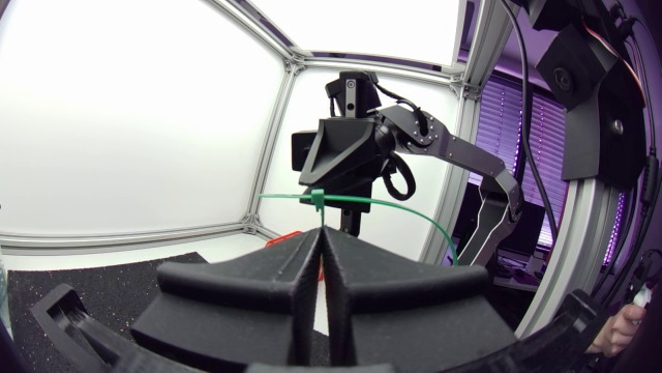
**Looking at this photo, what's the depth of the spot at pixel (387, 76), in centimetres? A rough figure will do.**
around 82 cm

**From where the camera is, is the spot at pixel (157, 120) the more distant one compared to the spot at pixel (295, 50)? (yes/no)**
no

**I'm trying to tell which is farther from the camera, the spot at pixel (503, 202) or the spot at pixel (250, 113).**
the spot at pixel (250, 113)

**I want to know how far the spot at pixel (295, 50) is from the spot at pixel (428, 168). Report lengths in centimetres. A rough figure will do.**
around 70 cm

**Camera distance of the spot at pixel (428, 168), in centimetres? A rough figure will do.**
around 74 cm

**Guess how far the spot at pixel (316, 158) is from the lens. Report lengths in centimetres. A rough figure will do.**
around 17 cm

**What is the Euclidean distance between the spot at pixel (387, 76) and the spot at pixel (157, 120), in centimetres? A rough figure will do.**
around 79 cm

